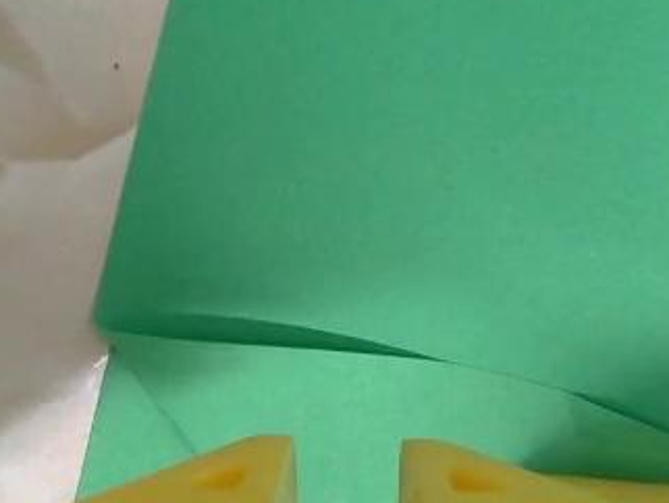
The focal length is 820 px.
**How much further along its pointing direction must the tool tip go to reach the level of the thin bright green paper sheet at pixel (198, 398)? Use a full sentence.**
The axial distance from the jaws to the thin bright green paper sheet at pixel (198, 398) is 1.8 cm.

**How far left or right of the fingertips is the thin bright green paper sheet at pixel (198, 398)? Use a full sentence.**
For the fingers to line up with the thin bright green paper sheet at pixel (198, 398), the hand should shift 2.1 cm to the left.

